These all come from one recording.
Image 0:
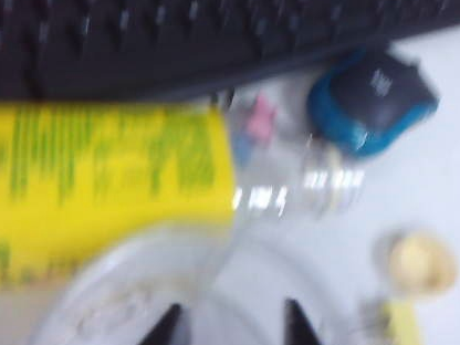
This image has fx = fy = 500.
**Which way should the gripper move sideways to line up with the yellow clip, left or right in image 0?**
Right

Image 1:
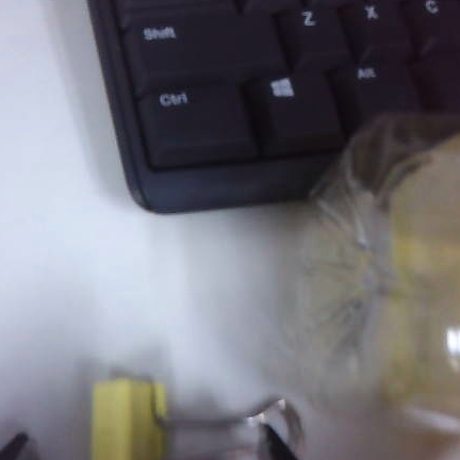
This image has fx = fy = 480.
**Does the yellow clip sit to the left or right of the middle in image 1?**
Left

